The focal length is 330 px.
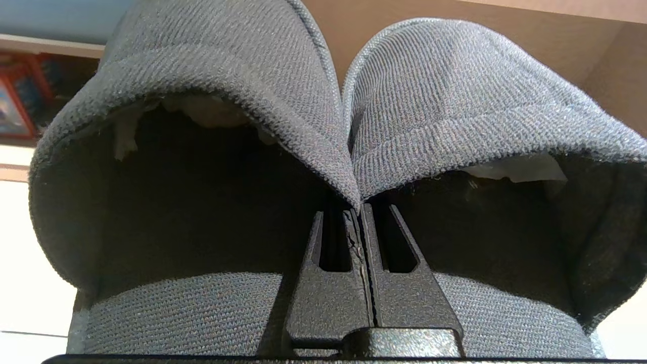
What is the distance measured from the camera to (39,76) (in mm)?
931

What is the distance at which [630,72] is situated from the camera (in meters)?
1.031

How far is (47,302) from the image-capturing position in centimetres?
71.3

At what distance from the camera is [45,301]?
2.345 feet

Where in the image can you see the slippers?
[227,65]

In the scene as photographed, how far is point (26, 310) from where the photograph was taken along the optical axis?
2.288 feet

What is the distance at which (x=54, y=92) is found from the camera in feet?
3.218
